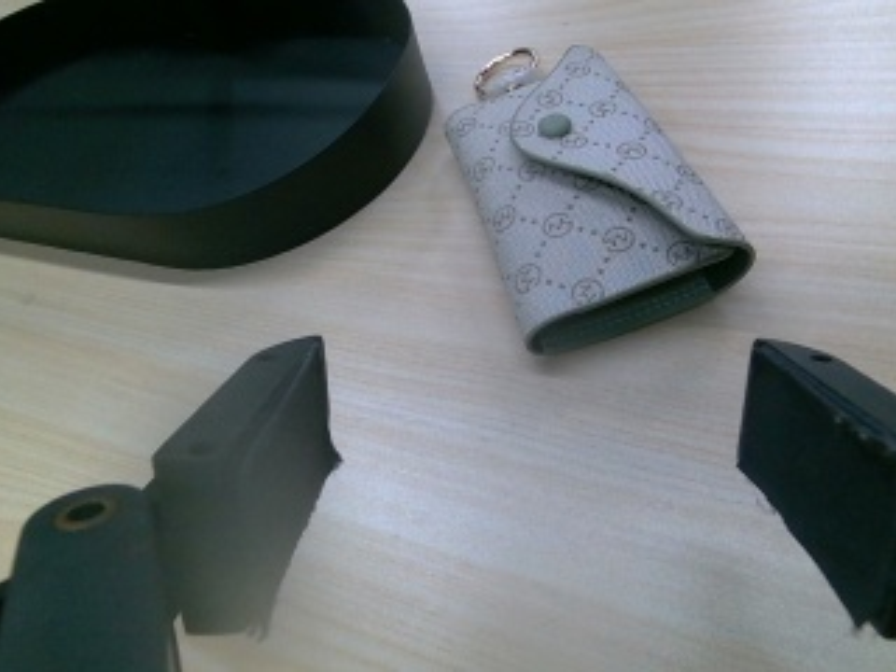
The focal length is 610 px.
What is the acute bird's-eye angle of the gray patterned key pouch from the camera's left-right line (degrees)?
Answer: approximately 76°
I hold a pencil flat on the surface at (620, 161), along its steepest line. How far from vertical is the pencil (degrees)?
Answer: approximately 80°
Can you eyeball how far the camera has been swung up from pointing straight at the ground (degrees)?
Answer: approximately 37°
